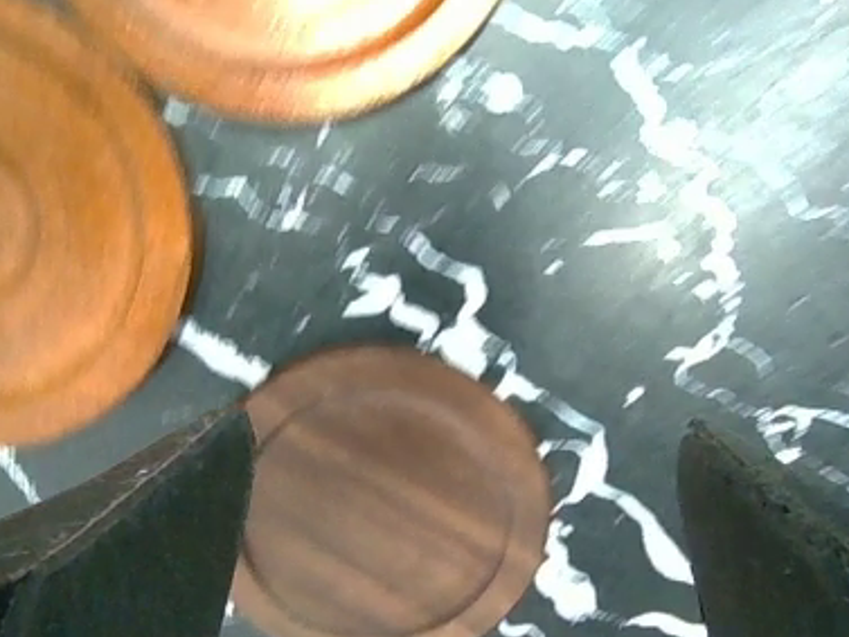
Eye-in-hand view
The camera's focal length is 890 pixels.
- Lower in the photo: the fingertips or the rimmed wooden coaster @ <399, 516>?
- the rimmed wooden coaster @ <399, 516>
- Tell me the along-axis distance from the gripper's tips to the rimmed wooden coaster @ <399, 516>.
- 1.0 in
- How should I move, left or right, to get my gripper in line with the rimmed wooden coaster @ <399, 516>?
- left
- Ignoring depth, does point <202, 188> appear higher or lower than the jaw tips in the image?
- higher
